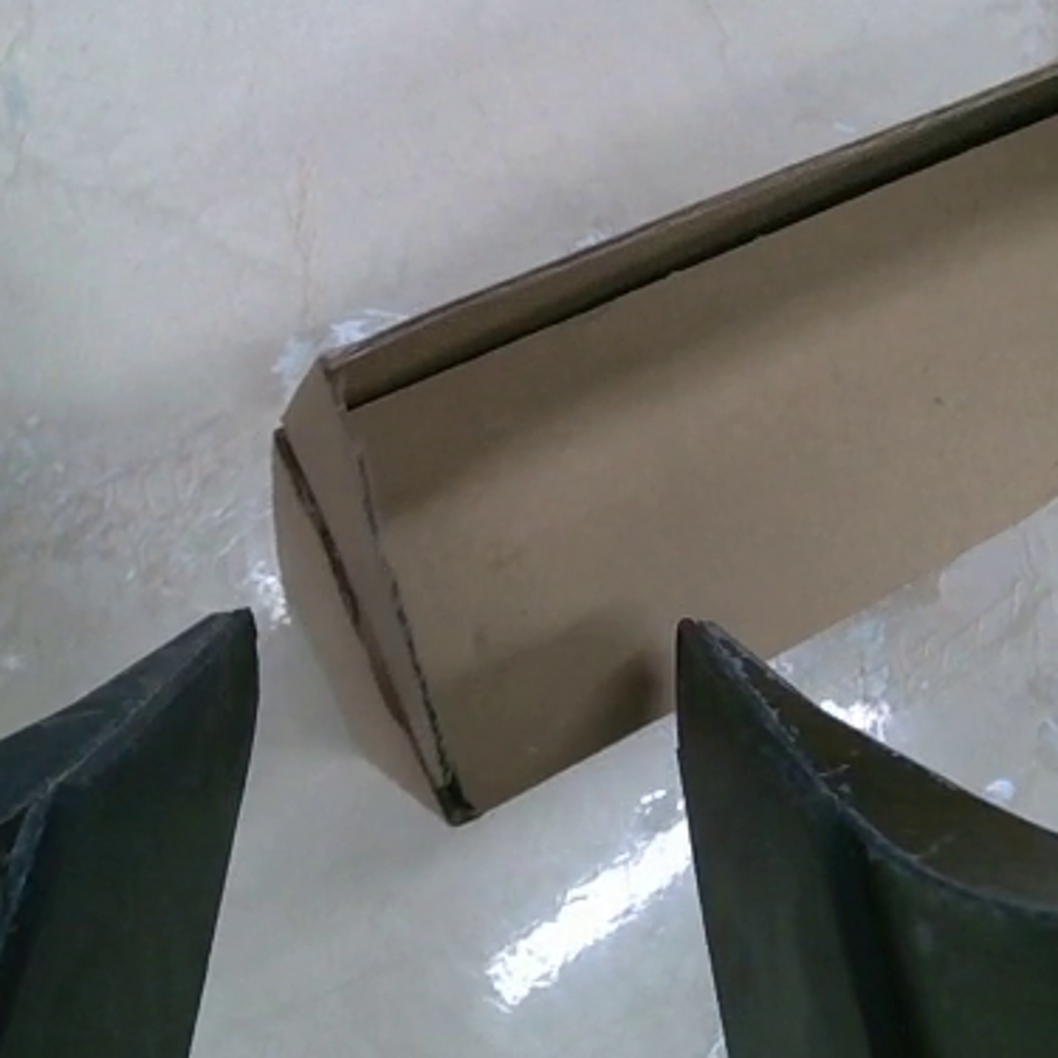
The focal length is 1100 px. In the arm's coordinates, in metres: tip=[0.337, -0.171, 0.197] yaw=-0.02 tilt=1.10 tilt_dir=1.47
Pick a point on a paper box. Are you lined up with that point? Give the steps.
Paper box: pixel (873, 421)
Going straight down, the gripper lands at: (458, 642)
Error right in the image: about 0.064 m
Error up in the image: about 0.035 m
Image right, in the arm's axes = (cos(yaw), sin(yaw)) = (cos(-0.02), sin(-0.02)) = (1.000, -0.020)
Image up, in the arm's axes = (-sin(yaw), cos(yaw)) = (0.020, 1.000)
Move = error right * image right + error up * image up = 0.064 * (1.000, -0.020) + 0.035 * (0.020, 1.000) = (0.065, 0.034) m
Goal = tip + move = (0.337, -0.171) + (0.065, 0.034) = (0.402, -0.137) m
Distance to move = sqrt(0.065^2 + 0.034^2) = 0.073 m
Lined up (within 0.02 m)? 0.073 >= 0.02, so no
